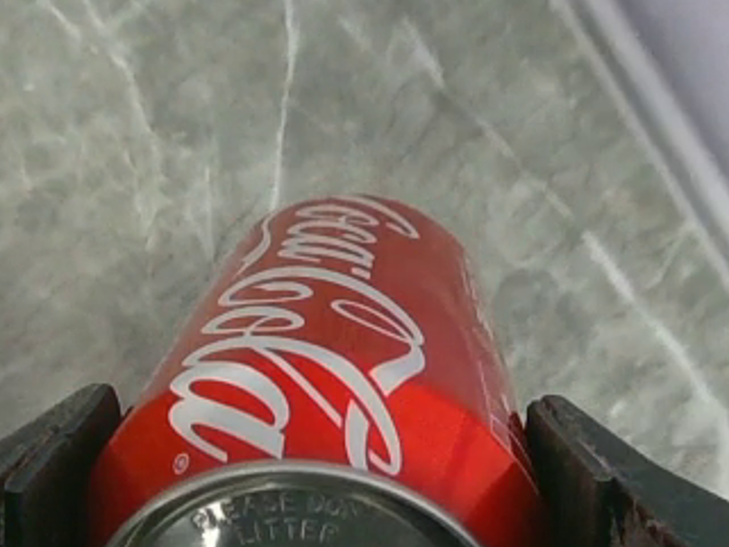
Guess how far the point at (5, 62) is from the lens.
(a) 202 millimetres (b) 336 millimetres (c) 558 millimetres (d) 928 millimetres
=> b
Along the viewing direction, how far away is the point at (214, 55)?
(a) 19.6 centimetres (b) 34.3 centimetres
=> b
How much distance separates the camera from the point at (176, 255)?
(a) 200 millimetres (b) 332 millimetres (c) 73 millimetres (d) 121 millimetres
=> b
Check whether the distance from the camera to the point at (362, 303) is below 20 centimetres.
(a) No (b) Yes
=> b
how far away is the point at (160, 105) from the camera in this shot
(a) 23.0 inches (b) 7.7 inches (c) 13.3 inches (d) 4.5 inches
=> c
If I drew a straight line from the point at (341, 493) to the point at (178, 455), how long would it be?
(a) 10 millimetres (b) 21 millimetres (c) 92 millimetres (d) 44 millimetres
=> b
